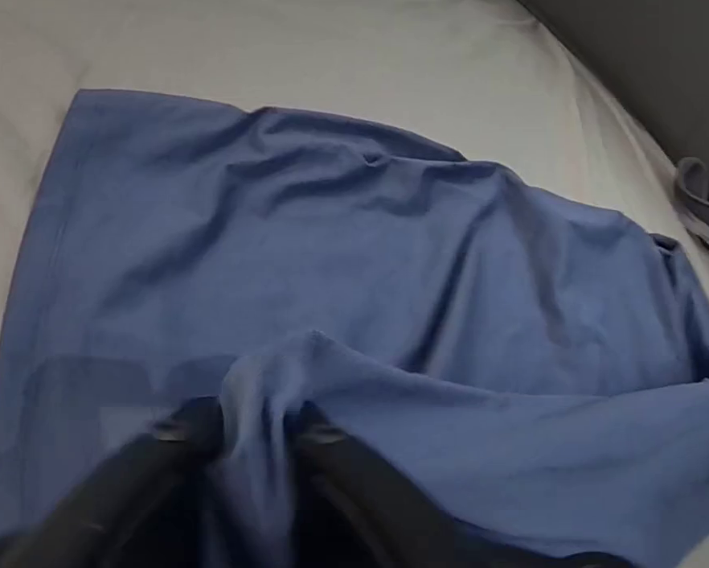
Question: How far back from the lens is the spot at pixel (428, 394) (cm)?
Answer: 21.9

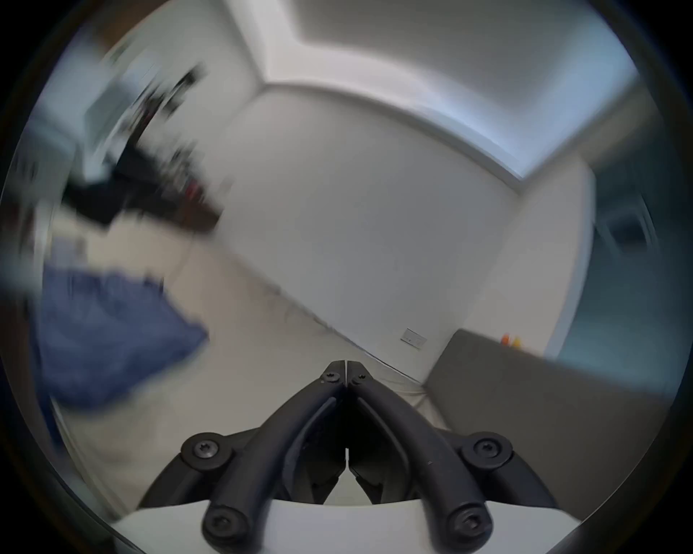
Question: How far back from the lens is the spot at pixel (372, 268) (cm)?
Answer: 144.8

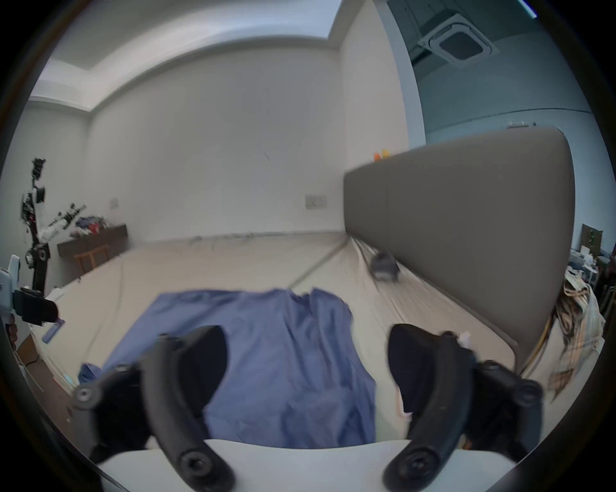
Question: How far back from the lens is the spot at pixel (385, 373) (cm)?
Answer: 27.5

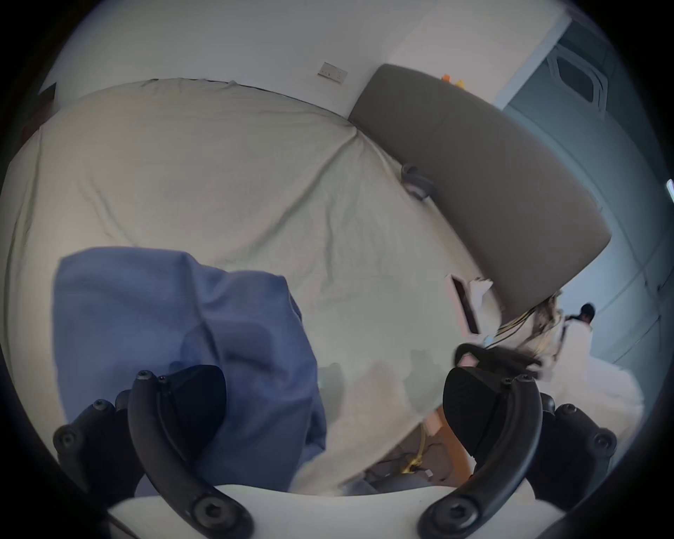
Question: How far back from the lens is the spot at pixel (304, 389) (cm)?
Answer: 13.5

